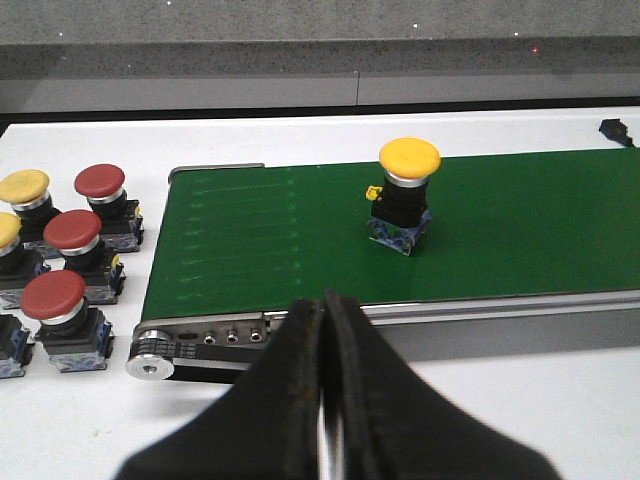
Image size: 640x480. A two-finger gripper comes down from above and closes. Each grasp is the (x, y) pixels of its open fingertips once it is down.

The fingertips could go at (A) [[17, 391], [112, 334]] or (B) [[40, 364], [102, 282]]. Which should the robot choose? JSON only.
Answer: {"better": "B", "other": "slips"}

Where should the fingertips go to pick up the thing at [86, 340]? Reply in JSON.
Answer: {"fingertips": [[21, 344], [110, 294]]}

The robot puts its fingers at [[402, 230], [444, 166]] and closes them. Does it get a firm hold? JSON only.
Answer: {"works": true}

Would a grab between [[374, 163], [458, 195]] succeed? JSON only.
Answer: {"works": true}

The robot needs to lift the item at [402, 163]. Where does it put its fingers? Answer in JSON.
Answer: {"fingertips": [[361, 214], [442, 165]]}

